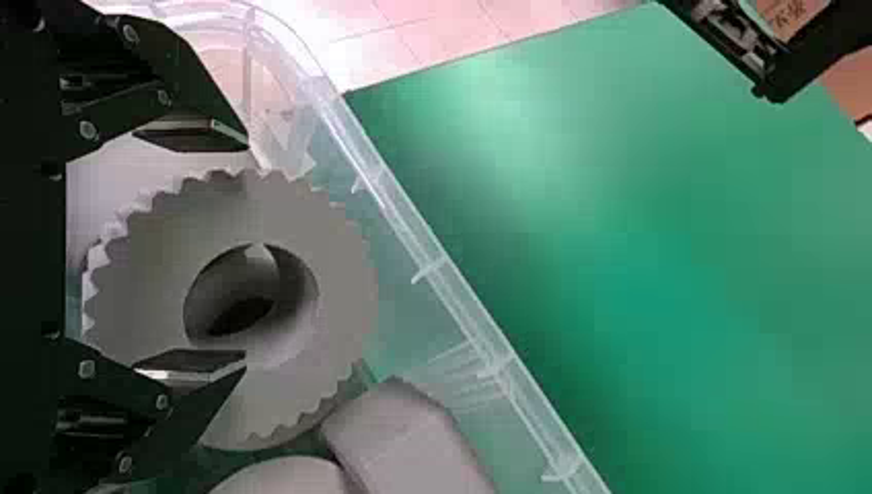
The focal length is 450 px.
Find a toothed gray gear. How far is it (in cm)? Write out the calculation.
Position in the image: (223, 210)
Opposite edges: (134, 204), (337, 381)
Size in the image = √((337 − 134)² + (381 − 204)²) = 269 px
Actual size ≈ 10.2 cm
Distance from the camera = focal length × actual size ÷ size in the image = 450 × 10.2 ÷ 269 = 17.1 cm
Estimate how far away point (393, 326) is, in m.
0.23
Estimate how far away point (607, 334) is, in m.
0.38
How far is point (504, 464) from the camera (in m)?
0.20
